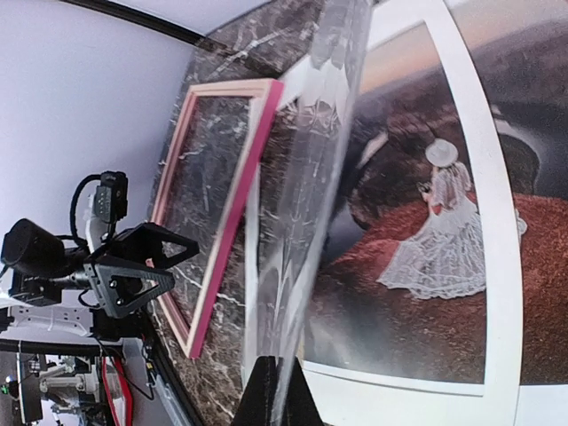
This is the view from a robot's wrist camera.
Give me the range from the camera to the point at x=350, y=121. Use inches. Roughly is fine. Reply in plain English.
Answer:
The range from the camera to the point at x=350, y=121 is 11 in.
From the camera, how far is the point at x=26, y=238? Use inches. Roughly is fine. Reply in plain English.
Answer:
The z-distance from the camera to the point at x=26, y=238 is 10 in.
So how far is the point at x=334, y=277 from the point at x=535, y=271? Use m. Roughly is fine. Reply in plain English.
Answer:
The distance separating the point at x=334, y=277 and the point at x=535, y=271 is roughly 0.17 m.
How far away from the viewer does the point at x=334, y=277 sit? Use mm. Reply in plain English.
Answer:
The estimated depth of the point at x=334, y=277 from the camera is 267 mm.
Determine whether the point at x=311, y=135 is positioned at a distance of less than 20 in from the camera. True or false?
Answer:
True.
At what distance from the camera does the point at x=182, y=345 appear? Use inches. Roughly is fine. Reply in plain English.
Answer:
The point at x=182, y=345 appears at a camera distance of 18 in.
